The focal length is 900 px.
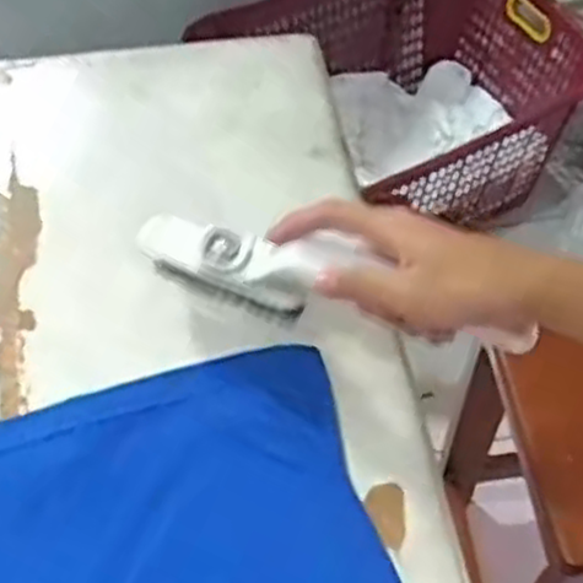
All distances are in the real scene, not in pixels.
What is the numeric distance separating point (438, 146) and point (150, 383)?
1093 mm

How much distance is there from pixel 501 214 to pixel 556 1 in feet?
1.14

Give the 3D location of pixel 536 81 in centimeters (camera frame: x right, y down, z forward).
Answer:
(41.1, -34.6, 150.3)

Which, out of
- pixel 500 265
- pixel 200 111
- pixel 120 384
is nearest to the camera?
pixel 500 265

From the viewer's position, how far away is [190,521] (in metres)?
0.45

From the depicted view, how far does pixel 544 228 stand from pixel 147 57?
3.250 ft

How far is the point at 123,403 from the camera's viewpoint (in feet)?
1.62

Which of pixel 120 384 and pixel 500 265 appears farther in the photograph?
pixel 120 384

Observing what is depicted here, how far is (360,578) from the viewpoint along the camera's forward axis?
1.444 feet

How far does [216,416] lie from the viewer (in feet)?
1.59

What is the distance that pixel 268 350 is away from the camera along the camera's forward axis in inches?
20.13

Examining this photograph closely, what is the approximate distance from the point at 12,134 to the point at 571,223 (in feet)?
3.57

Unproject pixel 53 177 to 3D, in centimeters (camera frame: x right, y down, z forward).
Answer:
(-14.9, -7.1, 59.7)

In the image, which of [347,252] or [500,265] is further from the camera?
[347,252]

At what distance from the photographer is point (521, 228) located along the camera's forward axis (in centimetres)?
150.5

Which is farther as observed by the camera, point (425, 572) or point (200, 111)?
point (200, 111)

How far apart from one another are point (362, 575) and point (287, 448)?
3.11 inches

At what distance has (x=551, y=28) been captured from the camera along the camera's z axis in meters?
1.45

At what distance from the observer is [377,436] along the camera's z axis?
0.49 metres

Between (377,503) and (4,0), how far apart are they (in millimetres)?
1359

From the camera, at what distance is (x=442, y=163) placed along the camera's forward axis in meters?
1.30

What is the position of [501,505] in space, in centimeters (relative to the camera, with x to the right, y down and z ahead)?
(29.7, 30.2, 123.0)

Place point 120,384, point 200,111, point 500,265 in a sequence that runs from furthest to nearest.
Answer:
point 200,111, point 120,384, point 500,265
